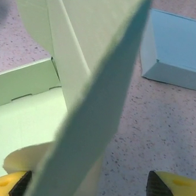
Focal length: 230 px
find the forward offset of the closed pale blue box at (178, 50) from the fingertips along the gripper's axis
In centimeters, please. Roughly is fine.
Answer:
30 cm
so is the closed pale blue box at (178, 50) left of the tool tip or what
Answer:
no
